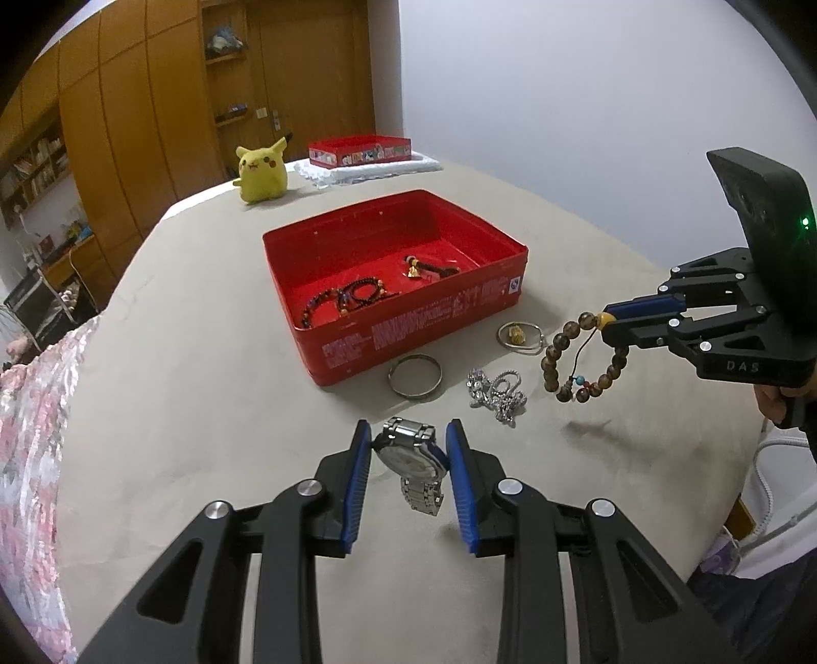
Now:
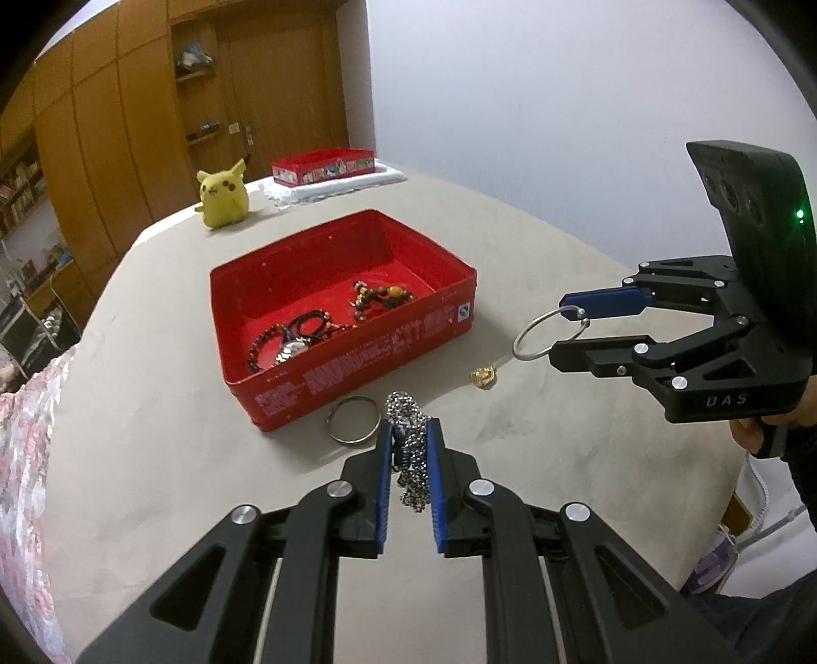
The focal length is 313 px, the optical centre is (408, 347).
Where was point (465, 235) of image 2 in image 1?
[505, 222]
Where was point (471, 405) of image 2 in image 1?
[524, 370]
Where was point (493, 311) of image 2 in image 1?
[537, 289]
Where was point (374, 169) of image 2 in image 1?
[411, 157]
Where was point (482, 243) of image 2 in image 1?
[521, 230]
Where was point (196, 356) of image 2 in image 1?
[243, 315]
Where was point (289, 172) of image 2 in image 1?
[328, 154]
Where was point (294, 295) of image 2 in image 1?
[345, 264]
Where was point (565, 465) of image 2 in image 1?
[608, 425]
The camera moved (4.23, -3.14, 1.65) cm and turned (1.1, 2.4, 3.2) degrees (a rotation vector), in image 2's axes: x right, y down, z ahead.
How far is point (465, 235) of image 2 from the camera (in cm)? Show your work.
Match in image 1: (505, 222)
Lens distortion: too large to triangulate
Depth ≈ 50.3 cm
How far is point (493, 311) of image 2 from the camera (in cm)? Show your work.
Match in image 1: (537, 289)
Lens distortion: too large to triangulate
Depth ≈ 35.5 cm
